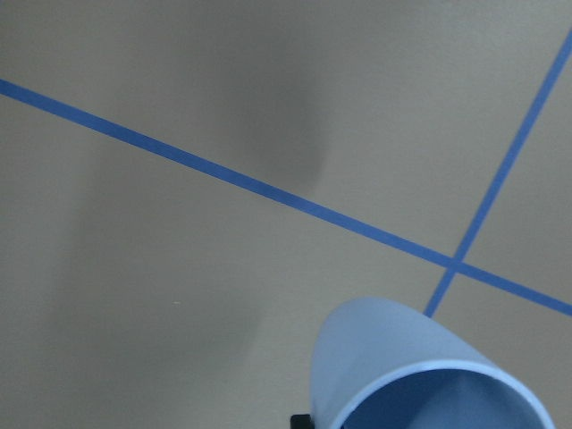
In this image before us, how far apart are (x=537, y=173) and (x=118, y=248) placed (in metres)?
0.344

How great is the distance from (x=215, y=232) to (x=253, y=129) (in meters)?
0.086

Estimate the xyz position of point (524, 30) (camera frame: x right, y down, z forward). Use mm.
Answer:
(180, -141, 313)

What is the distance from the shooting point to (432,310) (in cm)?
36.4

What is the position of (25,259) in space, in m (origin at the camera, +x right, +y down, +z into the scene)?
(-0.200, 0.033, 0.318)

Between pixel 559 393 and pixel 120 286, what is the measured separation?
0.420m

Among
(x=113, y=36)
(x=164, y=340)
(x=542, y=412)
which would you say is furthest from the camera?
(x=164, y=340)

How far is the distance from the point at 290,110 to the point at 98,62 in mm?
138

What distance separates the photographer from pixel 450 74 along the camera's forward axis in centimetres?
31.6

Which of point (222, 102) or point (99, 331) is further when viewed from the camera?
point (99, 331)

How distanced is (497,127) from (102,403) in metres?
0.400

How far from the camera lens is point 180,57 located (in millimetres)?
294

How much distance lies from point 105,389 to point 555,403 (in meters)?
0.423

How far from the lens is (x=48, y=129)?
0.296 metres

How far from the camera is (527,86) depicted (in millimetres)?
324

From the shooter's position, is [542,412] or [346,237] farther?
[346,237]

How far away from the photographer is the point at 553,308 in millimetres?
377

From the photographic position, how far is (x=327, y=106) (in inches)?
12.30

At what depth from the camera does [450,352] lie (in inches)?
6.12

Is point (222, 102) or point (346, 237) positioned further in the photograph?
point (346, 237)

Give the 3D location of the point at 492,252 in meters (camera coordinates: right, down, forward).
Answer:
(0.176, 0.030, 0.356)

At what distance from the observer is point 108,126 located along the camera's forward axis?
0.300 m

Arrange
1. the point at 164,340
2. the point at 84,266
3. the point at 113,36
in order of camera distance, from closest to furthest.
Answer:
the point at 113,36
the point at 84,266
the point at 164,340
